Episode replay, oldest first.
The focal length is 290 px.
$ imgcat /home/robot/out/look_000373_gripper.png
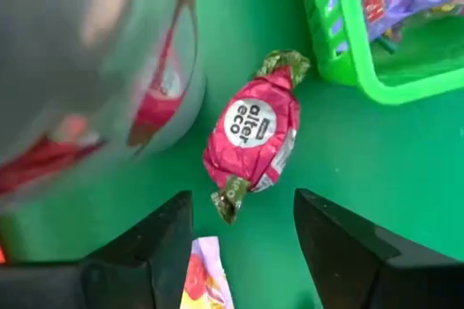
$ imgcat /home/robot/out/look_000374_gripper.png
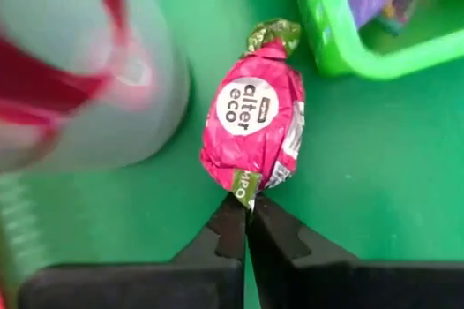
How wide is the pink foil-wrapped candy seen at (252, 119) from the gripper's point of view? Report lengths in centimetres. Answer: Approx. 3.2 cm.
